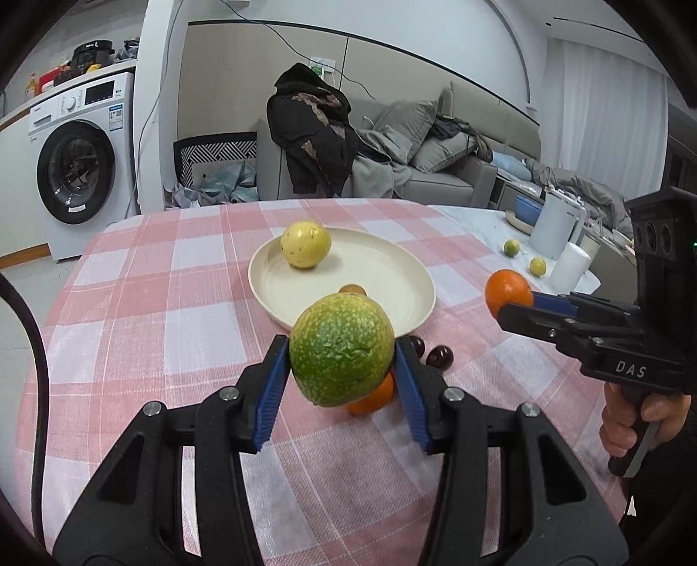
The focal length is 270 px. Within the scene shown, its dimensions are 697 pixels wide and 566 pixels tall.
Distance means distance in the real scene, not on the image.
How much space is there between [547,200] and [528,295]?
84.8cm

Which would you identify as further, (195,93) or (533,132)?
(533,132)

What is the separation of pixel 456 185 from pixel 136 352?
5.129ft

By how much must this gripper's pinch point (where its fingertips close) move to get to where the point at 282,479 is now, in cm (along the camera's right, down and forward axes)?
(-3.7, 9.7, 0.0)

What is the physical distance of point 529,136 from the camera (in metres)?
2.36

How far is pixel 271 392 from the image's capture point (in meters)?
0.09

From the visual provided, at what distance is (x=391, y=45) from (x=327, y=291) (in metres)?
2.06

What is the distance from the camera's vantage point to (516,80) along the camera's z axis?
1957 mm

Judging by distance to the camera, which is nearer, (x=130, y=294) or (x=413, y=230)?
(x=130, y=294)

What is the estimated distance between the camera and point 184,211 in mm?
414

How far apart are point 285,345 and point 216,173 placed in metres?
1.72

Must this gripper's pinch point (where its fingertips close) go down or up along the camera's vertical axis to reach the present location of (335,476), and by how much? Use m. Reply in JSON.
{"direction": "down", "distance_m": 0.097}

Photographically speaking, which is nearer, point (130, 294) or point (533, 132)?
point (130, 294)

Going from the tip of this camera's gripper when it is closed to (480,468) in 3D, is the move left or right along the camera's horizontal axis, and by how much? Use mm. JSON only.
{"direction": "right", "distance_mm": 34}

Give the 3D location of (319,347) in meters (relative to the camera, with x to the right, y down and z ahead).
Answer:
(-0.009, 0.030, 0.107)

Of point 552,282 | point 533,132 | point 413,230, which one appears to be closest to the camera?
point 413,230

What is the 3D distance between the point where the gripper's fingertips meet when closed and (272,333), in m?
0.12

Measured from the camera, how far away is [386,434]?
0.548 feet

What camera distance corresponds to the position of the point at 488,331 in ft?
0.88

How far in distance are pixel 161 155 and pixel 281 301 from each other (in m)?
1.18

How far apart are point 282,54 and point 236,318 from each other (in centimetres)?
174.2

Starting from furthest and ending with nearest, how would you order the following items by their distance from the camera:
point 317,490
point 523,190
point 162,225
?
point 523,190, point 162,225, point 317,490

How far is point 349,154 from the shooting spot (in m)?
1.03

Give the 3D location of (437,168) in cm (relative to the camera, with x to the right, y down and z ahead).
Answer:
(57.1, -62.5, 144.6)

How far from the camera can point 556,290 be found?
0.54 meters

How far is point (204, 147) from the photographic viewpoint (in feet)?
4.49

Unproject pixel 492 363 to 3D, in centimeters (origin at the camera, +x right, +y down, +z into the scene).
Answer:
(15.3, 9.2, 23.0)
